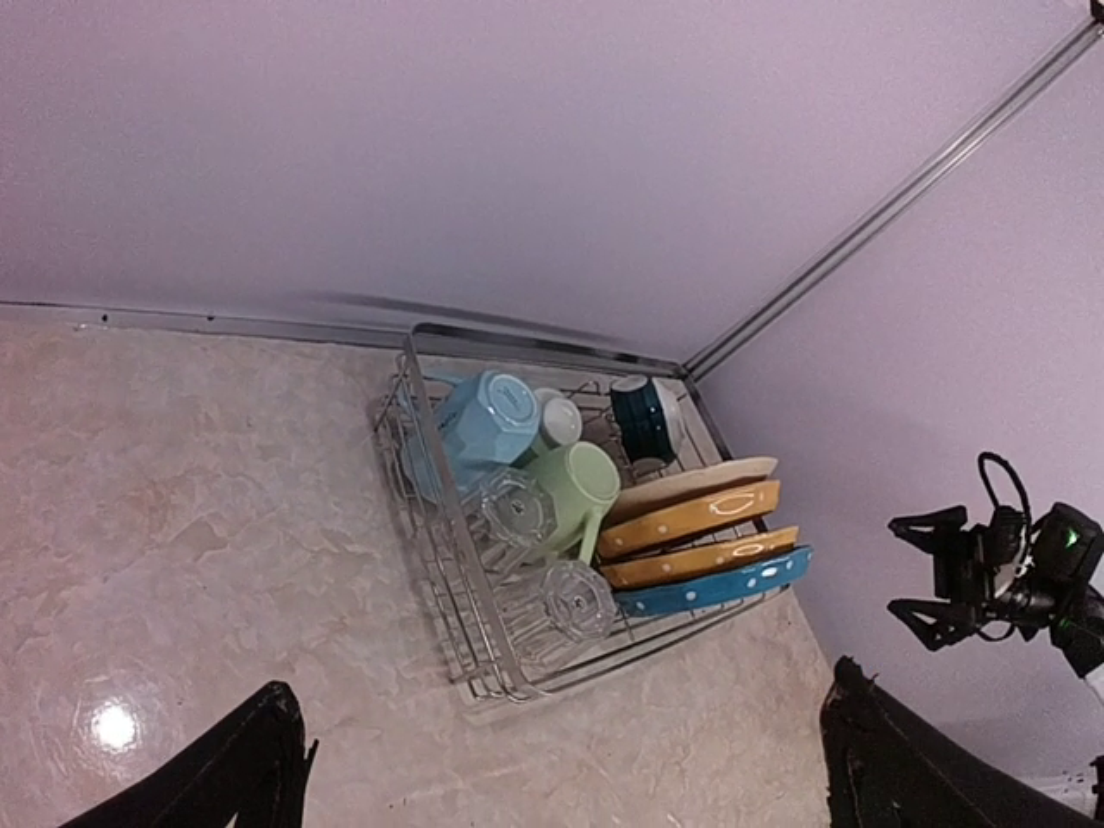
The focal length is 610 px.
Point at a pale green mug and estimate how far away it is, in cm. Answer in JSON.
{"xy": [577, 473], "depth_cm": 48.4}
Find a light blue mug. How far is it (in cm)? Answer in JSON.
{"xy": [489, 418], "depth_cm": 45.1}
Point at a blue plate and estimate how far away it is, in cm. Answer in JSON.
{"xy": [733, 585], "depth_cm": 46.8}
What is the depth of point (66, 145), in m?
0.29
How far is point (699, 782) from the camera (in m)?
0.54
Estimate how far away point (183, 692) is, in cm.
31.6
